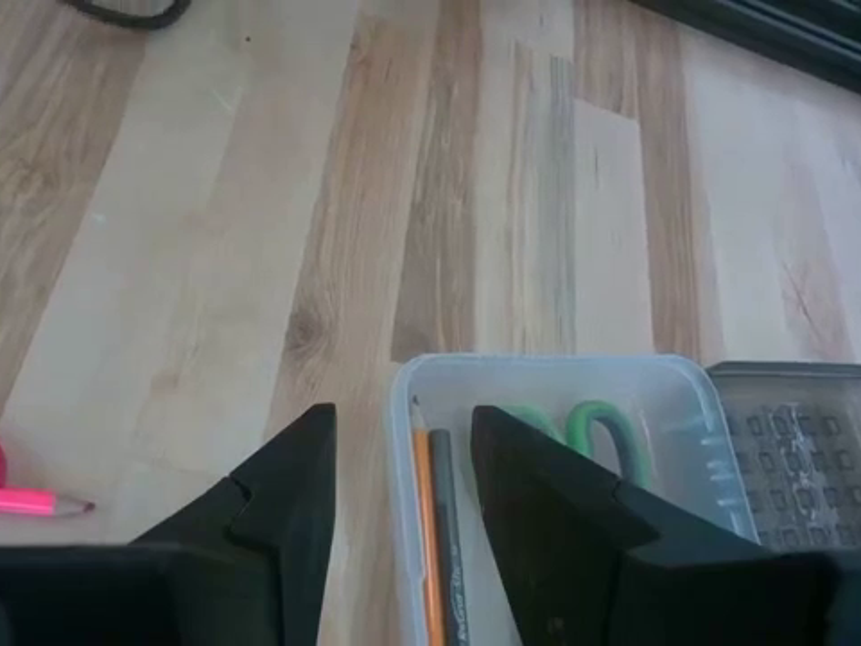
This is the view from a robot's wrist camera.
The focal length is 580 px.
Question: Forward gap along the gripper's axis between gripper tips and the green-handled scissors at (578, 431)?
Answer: 0.111 m

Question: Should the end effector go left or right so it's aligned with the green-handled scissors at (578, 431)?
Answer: Right

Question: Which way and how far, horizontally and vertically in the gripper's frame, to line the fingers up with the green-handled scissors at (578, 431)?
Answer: Right: 0.080 m; down: 0.066 m

